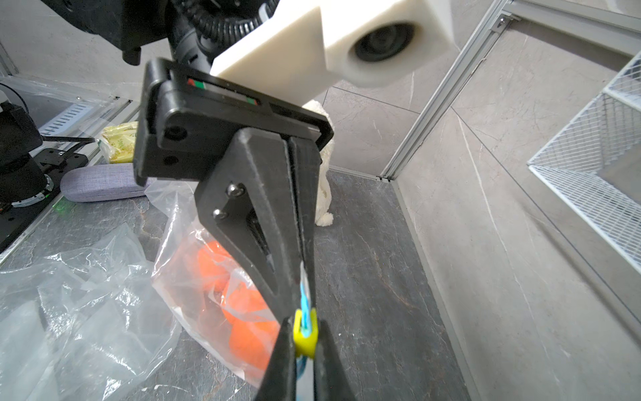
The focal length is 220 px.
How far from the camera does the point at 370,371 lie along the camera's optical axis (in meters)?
0.342

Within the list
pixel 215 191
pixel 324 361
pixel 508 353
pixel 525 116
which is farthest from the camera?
pixel 525 116

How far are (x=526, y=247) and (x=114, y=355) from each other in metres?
0.595

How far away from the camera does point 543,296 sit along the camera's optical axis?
325 mm

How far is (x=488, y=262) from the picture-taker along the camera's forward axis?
0.407 meters

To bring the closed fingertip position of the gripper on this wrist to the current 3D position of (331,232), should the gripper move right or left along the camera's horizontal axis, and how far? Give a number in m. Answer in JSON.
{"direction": "right", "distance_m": 0.046}

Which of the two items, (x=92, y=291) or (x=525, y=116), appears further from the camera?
(x=525, y=116)

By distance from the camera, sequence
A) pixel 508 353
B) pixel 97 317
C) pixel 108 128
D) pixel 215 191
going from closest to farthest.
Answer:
pixel 215 191, pixel 97 317, pixel 508 353, pixel 108 128

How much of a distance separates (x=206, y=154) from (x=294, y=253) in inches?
2.29

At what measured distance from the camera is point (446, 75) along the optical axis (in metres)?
0.536

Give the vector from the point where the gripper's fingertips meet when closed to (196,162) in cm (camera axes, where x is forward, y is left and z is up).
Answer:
(1.2, 5.5, 6.8)

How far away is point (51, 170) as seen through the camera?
38.2 centimetres

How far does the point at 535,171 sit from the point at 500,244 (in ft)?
0.591

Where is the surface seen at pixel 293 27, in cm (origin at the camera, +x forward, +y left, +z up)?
(8.0, 0.6, 5.7)

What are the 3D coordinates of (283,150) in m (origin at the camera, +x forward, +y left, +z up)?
(0.101, 0.012, 0.021)

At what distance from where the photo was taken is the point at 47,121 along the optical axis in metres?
0.456

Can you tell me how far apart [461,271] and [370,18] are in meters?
0.520

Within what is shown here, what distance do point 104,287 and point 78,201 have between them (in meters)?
0.170

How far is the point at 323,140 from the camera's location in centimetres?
14.7

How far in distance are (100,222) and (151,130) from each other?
39.3 centimetres

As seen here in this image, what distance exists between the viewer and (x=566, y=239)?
0.312 m

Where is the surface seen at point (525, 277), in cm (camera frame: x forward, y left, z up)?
(34.9, -33.7, -11.2)

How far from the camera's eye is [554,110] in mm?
355

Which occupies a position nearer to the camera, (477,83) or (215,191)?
(215,191)

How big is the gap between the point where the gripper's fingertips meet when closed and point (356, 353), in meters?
0.317

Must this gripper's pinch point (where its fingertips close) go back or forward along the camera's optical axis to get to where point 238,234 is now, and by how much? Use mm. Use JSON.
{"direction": "forward", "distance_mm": 21}

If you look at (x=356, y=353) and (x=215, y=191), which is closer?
(x=215, y=191)
